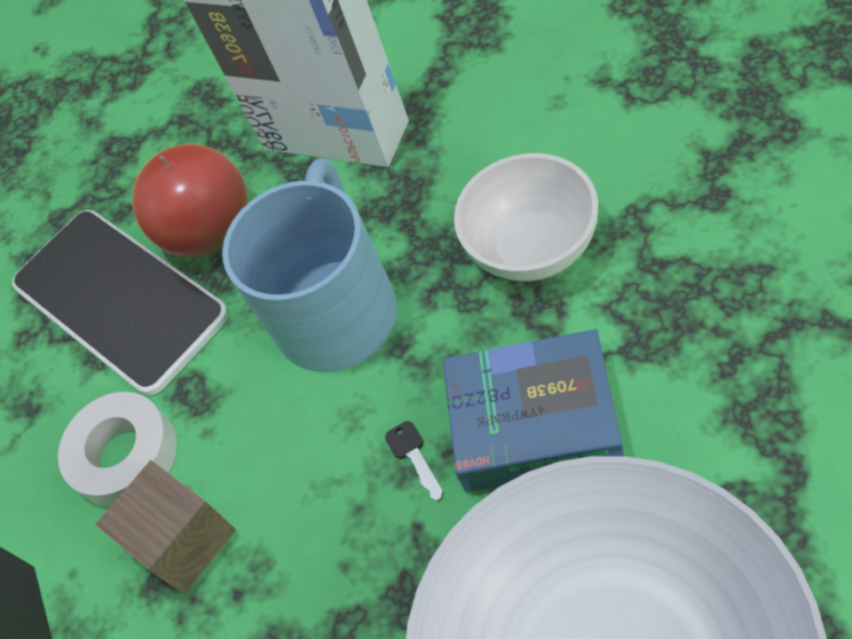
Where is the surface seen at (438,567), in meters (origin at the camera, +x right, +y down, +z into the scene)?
(0.006, 0.118, 0.501)

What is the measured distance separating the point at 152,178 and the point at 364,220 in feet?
0.435

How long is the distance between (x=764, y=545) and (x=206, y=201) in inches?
14.58

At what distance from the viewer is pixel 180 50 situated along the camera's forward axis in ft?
2.601

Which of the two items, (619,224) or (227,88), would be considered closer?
(619,224)

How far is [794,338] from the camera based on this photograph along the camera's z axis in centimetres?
56.4

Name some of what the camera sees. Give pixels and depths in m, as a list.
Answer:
- mug [300, 256]: 0.640 m

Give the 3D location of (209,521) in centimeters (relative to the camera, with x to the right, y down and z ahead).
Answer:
(-11.4, 10.6, 55.3)

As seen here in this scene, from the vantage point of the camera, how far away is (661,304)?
0.592 metres

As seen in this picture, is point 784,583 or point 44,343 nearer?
point 784,583

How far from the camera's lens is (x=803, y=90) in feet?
2.121

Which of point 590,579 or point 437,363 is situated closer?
point 590,579

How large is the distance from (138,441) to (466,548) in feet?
0.683

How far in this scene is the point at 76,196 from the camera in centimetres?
73.8

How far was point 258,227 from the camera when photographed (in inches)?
23.67

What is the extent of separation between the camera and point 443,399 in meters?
0.591

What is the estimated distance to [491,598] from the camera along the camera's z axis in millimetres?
514

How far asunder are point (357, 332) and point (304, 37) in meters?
0.171
